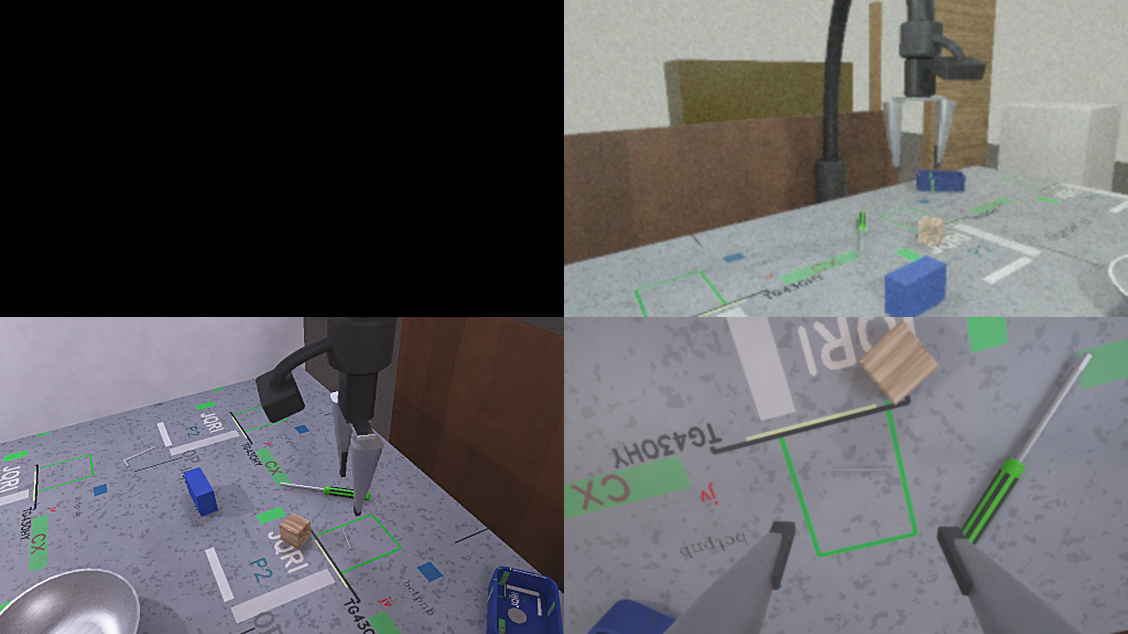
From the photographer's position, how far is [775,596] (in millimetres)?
289

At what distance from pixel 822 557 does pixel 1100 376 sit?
8.97 inches

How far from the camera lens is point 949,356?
0.23 meters

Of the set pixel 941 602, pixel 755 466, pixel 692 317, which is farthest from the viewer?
pixel 941 602

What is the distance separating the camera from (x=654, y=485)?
25.9 centimetres

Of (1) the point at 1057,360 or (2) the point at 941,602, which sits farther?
(2) the point at 941,602

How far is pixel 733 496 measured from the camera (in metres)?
0.26

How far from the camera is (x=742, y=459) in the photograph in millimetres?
252

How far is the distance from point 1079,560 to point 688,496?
30.0cm

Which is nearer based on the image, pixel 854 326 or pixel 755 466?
pixel 854 326

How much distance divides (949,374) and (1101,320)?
9.7 centimetres

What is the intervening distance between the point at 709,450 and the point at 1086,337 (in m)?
0.26

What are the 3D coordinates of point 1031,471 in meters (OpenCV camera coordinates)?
(0.131, -0.003, 0.254)

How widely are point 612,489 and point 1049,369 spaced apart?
1.023ft

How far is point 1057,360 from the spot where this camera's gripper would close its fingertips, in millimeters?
172

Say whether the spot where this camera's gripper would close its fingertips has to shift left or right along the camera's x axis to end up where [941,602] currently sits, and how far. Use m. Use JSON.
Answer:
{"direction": "right", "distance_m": 0.068}

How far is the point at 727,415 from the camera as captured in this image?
0.794 feet

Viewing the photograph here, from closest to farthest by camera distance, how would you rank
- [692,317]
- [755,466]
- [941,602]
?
[692,317]
[755,466]
[941,602]

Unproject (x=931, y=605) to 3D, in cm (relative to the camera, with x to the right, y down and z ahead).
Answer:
(6.9, 10.5, 29.1)

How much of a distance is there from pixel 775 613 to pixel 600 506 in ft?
0.51

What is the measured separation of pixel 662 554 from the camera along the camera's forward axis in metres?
0.28

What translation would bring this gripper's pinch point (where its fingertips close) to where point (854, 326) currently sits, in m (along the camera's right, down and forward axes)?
(-0.004, -0.119, 0.056)

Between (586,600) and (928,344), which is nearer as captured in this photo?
(928,344)

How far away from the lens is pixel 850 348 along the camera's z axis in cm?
22.8

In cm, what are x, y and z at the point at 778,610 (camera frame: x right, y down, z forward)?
(-5.5, 11.0, 29.3)

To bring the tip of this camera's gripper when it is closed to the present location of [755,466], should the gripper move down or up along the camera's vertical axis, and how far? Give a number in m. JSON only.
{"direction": "up", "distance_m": 0.032}

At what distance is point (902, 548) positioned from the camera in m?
0.28
